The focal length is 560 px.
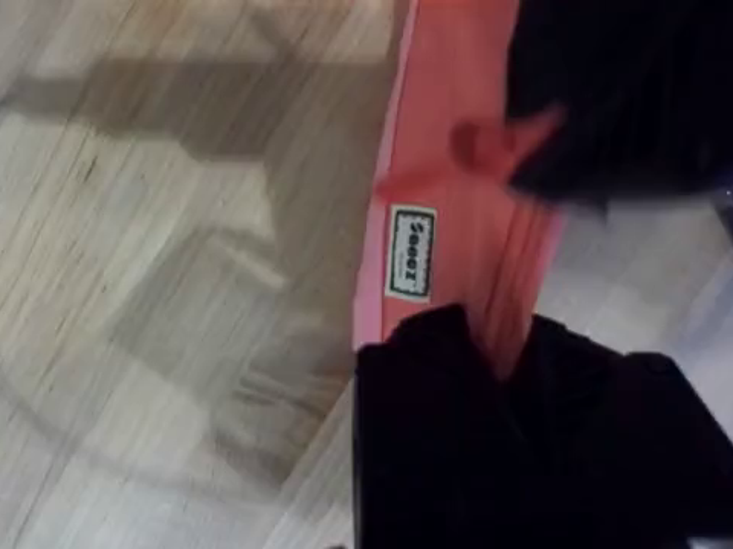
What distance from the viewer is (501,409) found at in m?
0.142

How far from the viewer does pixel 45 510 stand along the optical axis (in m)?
0.245

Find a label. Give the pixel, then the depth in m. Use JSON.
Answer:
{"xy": [413, 253], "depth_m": 0.198}

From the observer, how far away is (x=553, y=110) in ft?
0.455

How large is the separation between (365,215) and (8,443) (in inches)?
7.37

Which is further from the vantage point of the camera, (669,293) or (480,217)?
(669,293)

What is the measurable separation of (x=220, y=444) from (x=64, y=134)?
15.1 centimetres

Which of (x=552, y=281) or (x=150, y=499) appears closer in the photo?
(x=150, y=499)

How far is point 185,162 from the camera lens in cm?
23.4

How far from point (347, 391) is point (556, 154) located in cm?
16.4

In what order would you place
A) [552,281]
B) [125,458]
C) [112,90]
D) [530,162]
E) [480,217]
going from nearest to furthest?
[530,162]
[480,217]
[112,90]
[125,458]
[552,281]

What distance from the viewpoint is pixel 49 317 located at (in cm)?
23.2

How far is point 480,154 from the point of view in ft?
0.583

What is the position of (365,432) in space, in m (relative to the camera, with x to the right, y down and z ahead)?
(0.000, 0.038, 0.134)

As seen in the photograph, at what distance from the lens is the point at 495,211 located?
0.172 metres

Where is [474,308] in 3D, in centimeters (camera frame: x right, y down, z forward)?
(3.4, 1.1, 17.7)

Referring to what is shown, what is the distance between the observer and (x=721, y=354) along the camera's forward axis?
1.018ft

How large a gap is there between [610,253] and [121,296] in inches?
9.23
